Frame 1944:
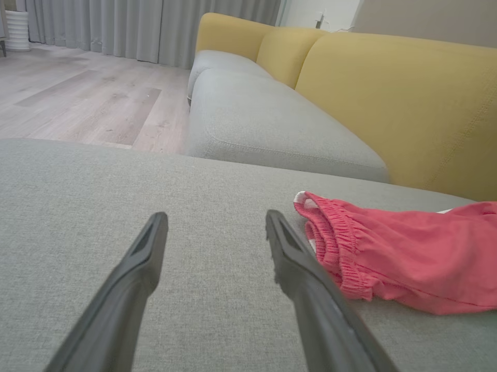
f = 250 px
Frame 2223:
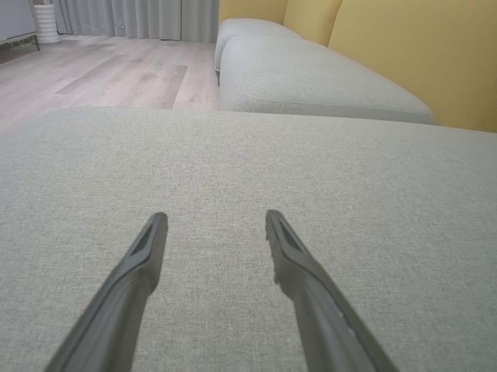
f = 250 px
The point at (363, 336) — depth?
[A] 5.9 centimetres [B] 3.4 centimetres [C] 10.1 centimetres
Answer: [A]
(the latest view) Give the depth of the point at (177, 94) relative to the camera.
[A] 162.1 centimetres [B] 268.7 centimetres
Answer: [A]
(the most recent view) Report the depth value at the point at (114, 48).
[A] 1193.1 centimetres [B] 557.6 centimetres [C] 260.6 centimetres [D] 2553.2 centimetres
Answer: [C]
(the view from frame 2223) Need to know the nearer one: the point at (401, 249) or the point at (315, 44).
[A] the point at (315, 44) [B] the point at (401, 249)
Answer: [B]
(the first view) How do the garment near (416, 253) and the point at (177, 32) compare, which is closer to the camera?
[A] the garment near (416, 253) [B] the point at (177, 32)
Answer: [A]
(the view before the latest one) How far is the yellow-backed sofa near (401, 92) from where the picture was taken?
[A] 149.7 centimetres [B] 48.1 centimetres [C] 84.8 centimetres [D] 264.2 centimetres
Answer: [C]
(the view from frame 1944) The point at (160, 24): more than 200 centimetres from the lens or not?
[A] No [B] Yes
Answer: [B]
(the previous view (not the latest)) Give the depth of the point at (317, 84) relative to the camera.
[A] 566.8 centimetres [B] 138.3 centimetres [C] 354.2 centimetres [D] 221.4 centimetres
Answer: [B]
